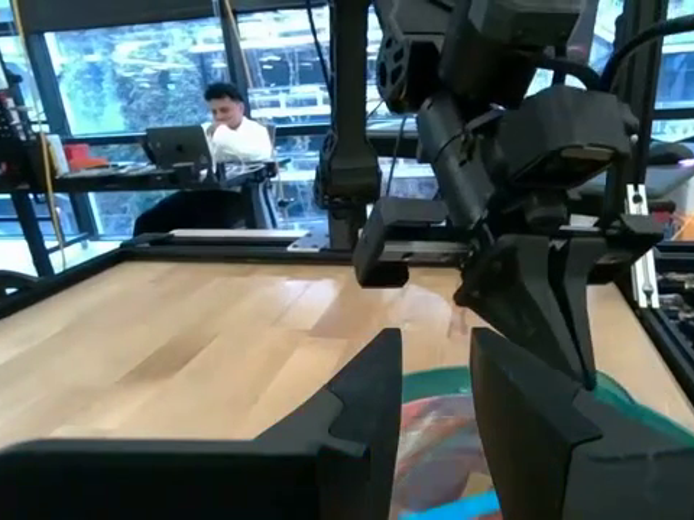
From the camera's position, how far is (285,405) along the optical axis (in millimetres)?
377

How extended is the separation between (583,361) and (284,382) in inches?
10.48

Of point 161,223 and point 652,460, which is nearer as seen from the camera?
point 652,460

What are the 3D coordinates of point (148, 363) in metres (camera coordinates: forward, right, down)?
(0.457, -0.186, 0.098)

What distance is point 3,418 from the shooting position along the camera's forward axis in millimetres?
395

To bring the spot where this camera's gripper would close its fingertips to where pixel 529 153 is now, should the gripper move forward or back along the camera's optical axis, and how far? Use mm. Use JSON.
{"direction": "forward", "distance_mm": 99}

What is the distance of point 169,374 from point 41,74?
392.3cm

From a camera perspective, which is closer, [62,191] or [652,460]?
[652,460]

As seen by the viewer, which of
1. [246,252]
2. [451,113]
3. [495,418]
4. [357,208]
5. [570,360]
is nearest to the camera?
[495,418]

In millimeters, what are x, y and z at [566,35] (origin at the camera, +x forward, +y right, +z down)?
(223, 109, -112)

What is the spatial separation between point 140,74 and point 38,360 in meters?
3.373

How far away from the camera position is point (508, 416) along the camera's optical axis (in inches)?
3.02

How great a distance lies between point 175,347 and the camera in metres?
0.484

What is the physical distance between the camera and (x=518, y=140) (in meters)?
0.214

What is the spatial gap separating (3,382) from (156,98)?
10.930 feet

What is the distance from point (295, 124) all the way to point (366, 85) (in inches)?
99.57

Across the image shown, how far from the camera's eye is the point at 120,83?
3.407 meters

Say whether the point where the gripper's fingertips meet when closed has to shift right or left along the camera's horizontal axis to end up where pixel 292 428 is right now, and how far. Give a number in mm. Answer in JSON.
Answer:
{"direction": "left", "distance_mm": 27}

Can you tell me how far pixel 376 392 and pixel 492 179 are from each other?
18.1cm

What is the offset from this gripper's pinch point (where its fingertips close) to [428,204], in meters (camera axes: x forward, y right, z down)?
(0.113, 0.019, -0.047)

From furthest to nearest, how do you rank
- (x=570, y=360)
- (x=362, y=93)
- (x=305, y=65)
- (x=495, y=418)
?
1. (x=305, y=65)
2. (x=362, y=93)
3. (x=570, y=360)
4. (x=495, y=418)

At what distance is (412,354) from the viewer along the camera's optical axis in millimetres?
429

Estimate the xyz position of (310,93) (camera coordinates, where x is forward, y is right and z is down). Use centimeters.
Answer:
(300.0, -22.5, -105.6)

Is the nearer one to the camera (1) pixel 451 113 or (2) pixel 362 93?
(1) pixel 451 113

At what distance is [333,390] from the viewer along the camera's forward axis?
7.2cm

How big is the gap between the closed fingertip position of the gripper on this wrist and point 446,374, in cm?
22.1

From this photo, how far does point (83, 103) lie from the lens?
138.47 inches
